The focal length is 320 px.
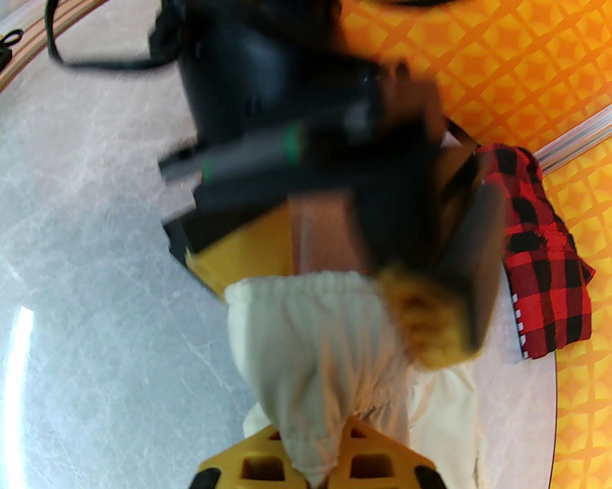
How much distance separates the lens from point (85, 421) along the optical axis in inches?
4.12

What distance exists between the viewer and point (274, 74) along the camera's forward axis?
0.070 metres

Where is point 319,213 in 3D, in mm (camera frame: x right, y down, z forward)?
(10, -31, 220)

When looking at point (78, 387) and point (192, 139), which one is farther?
point (192, 139)

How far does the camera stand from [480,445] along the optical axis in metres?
0.225

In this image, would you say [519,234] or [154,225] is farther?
[519,234]

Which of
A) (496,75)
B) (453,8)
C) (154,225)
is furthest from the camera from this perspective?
(496,75)

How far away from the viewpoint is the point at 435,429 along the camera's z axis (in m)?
0.205

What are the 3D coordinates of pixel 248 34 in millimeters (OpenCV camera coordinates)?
(-14, -58, 65)

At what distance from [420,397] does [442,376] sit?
0.111 feet

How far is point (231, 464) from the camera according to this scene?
60mm

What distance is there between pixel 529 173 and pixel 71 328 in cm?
46.1

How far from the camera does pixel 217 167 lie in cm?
7.8

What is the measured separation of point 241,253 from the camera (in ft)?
0.454

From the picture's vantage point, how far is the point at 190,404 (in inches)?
5.35

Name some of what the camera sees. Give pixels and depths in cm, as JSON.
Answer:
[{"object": "cloth", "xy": [315, 354], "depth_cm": 6.3}]

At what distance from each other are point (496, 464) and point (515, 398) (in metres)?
0.091
